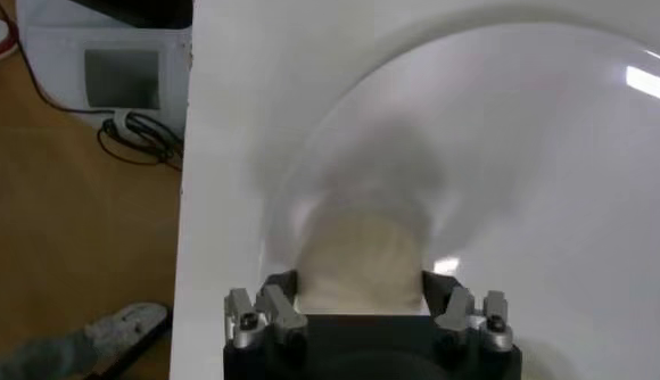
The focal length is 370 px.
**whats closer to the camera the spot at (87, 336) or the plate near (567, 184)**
the plate near (567, 184)

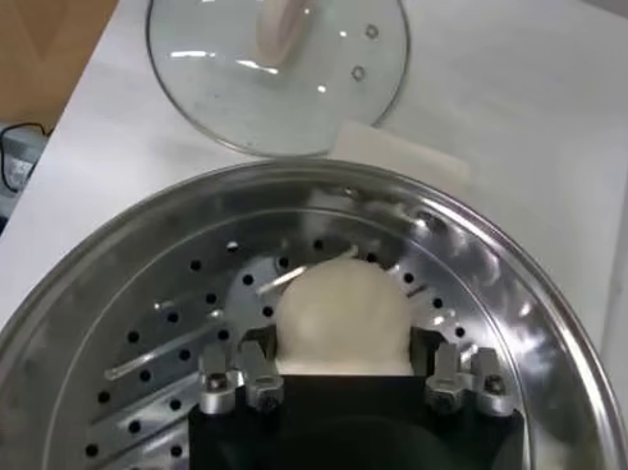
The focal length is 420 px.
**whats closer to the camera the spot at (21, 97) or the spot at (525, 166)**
the spot at (525, 166)

